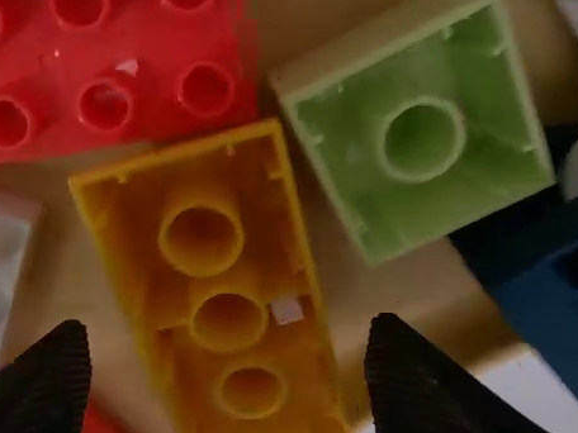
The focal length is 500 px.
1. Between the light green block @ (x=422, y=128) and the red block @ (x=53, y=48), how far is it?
About 2.4 in
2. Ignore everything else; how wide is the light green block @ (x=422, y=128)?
About 1.3 in
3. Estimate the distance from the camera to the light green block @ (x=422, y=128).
About 3.1 in
